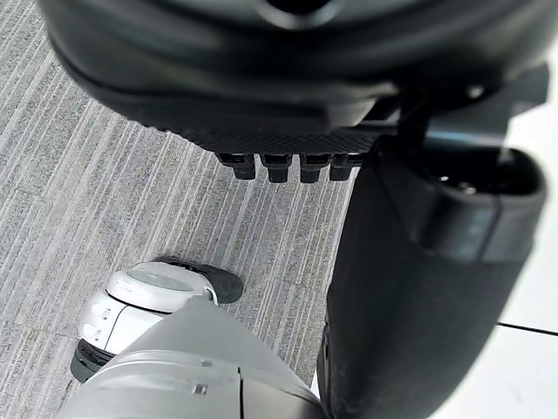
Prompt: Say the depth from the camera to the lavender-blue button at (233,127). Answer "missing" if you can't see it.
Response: missing

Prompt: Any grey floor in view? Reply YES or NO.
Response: YES

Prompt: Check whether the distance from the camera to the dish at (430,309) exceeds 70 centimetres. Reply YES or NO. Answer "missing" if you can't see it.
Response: missing

